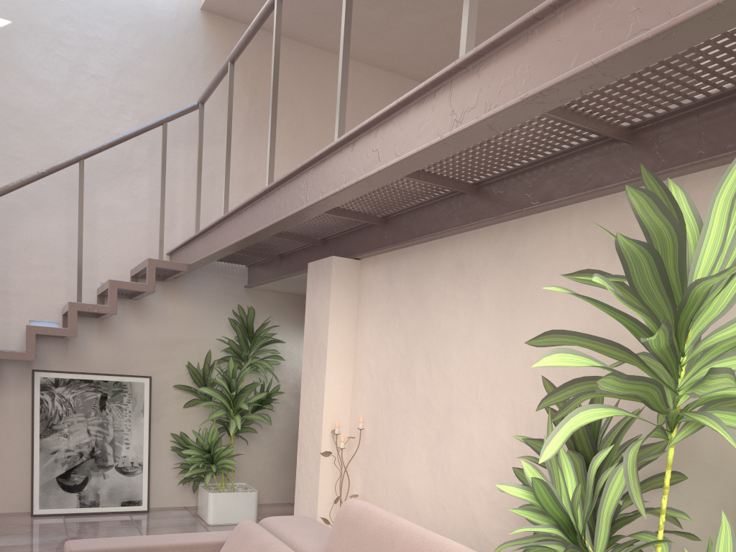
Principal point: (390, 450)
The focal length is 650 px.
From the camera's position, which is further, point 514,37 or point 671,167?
point 671,167

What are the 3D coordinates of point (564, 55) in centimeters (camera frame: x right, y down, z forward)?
(40, -90, 149)

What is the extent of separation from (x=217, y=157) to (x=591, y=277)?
5.32m

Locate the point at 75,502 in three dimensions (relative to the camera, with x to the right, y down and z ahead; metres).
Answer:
(-2.59, 0.43, 5.36)

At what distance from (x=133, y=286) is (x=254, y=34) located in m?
1.89

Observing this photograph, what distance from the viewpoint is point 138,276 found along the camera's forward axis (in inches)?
212

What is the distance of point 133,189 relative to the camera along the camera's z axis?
213 inches

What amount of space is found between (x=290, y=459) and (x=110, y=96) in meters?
3.41

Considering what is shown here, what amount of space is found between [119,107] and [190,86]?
2.05 feet

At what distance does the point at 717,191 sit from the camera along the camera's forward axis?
4.19ft

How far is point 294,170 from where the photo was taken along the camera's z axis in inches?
115

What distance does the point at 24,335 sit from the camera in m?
5.18

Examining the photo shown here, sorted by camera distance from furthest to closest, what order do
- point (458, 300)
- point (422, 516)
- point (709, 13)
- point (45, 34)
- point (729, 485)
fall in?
point (45, 34)
point (422, 516)
point (458, 300)
point (729, 485)
point (709, 13)

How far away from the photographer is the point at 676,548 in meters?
2.04

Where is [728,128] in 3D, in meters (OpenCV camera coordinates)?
(0.98, -0.93, 1.88)

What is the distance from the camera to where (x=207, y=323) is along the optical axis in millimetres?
5852

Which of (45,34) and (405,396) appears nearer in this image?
(405,396)

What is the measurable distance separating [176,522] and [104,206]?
2.65 m

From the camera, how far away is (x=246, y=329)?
569cm

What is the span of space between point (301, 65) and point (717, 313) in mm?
5819

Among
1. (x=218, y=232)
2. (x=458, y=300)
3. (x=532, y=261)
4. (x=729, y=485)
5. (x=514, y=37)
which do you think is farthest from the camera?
(x=218, y=232)

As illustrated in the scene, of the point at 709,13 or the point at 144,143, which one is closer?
the point at 709,13

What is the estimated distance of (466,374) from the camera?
9.91 ft
